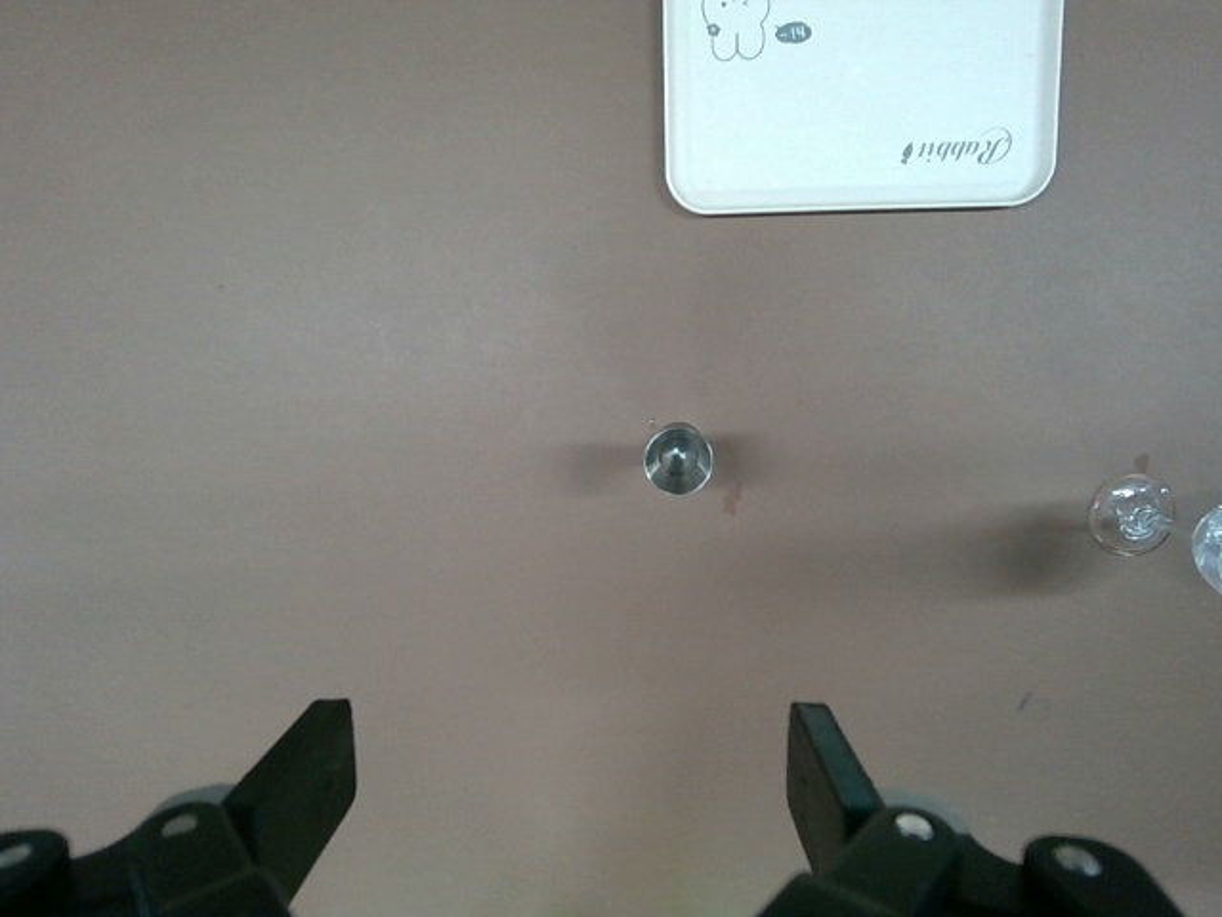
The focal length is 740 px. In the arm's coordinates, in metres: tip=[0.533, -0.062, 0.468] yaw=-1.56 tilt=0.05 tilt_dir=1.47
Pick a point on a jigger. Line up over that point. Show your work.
Jigger: pixel (678, 461)
Going straight down, the gripper lands at: (632, 493)
Gap right in the image ≈ 0.036 m
Gap up in the image ≈ 0.036 m
Image right, in the arm's axes = (cos(yaw), sin(yaw)) = (cos(-1.56), sin(-1.56)) = (0.011, -1.000)
Image up, in the arm's axes = (-sin(yaw), cos(yaw)) = (1.000, 0.011)
Move = gap right * image right + gap up * image up = 0.036 * (0.011, -1.000) + 0.036 * (1.000, 0.011) = (0.036, -0.036) m
New position = tip + move = (0.533, -0.062) + (0.036, -0.036) = (0.569, -0.098) m
Distance to move = sqrt(0.036^2 + (-0.036)^2) = 0.051 m
Lined up to begin with (within 0.02 m)? 0.051 >= 0.02, so no
